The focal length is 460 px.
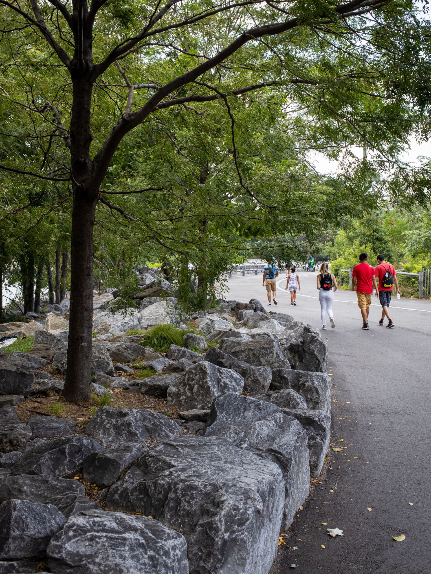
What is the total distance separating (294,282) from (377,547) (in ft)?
52.7

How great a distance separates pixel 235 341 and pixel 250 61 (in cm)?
448

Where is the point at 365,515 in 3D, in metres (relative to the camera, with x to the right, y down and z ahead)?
(1.22, 1.86, 3.73)

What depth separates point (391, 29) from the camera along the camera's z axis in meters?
4.19

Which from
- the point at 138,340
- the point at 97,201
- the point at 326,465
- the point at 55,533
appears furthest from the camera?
the point at 138,340

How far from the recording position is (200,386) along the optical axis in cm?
545

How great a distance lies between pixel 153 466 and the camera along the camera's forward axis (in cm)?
328

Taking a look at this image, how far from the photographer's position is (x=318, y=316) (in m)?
15.4

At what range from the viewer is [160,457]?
332 centimetres

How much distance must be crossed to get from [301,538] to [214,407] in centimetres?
140

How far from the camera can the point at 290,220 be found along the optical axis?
5199 mm

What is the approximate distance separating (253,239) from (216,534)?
9261 millimetres

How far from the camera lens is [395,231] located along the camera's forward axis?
91.9 feet

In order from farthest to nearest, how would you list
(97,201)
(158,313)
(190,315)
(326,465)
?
1. (158,313)
2. (190,315)
3. (97,201)
4. (326,465)

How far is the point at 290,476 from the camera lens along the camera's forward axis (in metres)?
3.66

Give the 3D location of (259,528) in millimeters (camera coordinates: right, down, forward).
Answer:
(268, 1463, 2789)

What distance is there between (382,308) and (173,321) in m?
6.07

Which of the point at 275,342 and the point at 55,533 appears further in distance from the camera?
the point at 275,342

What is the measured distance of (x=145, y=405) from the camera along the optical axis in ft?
18.1

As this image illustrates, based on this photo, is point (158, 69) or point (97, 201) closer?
point (97, 201)

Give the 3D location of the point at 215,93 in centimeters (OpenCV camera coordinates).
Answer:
(0, -255, 606)

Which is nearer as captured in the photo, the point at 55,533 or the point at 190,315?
the point at 55,533

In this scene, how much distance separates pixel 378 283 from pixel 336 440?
8.74 metres
